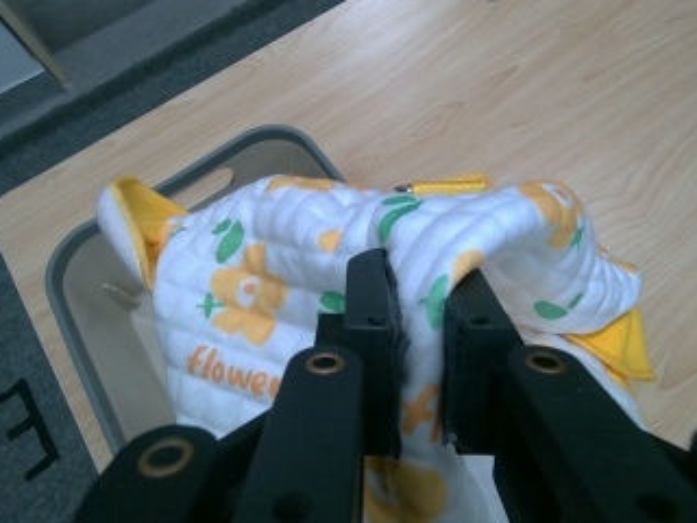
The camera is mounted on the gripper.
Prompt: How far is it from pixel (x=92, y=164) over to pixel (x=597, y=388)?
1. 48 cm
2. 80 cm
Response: 1

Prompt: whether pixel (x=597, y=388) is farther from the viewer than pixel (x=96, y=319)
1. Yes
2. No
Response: 2

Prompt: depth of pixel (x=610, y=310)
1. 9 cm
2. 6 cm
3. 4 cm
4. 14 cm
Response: 4

